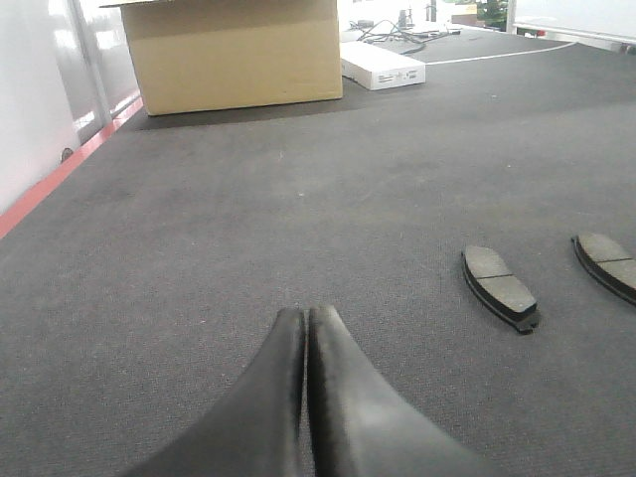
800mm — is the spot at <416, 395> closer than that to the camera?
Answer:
Yes.
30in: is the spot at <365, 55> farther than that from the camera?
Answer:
Yes.
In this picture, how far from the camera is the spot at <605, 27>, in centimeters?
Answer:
141.0cm.
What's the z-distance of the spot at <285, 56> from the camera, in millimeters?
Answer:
1082mm.
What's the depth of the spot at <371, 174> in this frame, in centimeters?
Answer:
67.5cm.
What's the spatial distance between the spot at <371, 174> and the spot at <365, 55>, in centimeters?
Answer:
79.7cm.
